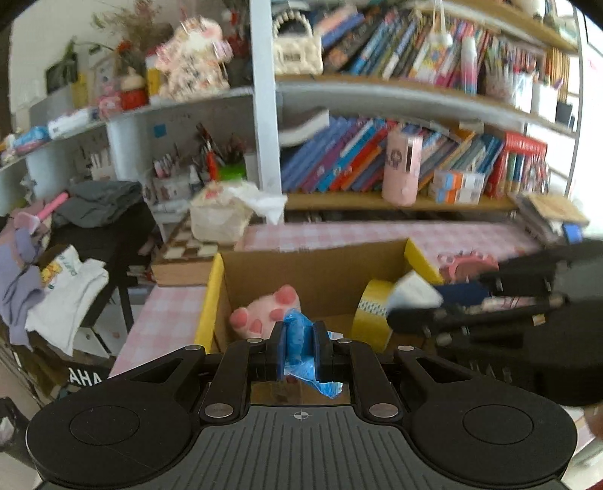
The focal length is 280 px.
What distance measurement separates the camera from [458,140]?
61.9 centimetres

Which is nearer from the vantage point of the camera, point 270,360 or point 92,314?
point 270,360

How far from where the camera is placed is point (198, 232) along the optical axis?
1.501ft

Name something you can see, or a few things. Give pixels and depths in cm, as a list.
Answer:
- yellow tape roll (371, 312): 29.6 cm
- open cardboard box (302, 264): 33.7 cm
- pink plush toy (270, 311): 30.1 cm
- crumpled blue plastic bag (298, 339): 13.2 cm

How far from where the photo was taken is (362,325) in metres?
0.299

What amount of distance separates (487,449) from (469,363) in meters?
0.053

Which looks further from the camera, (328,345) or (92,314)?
(92,314)

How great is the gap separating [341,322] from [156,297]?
0.310m

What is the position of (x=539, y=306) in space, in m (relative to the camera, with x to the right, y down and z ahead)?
(0.100, 0.020, 0.086)

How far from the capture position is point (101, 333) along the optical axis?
0.956 metres

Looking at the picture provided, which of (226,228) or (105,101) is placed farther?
(105,101)

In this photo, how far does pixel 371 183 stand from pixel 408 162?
0.135 m

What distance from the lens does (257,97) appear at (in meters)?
0.484

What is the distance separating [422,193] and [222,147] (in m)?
0.574

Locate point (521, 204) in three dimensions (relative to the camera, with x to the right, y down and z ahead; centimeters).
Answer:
(61.9, -15.8, 60.8)

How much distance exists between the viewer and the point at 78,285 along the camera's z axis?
15.79 inches

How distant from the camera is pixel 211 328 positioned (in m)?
0.244

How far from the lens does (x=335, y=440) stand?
0.050 m
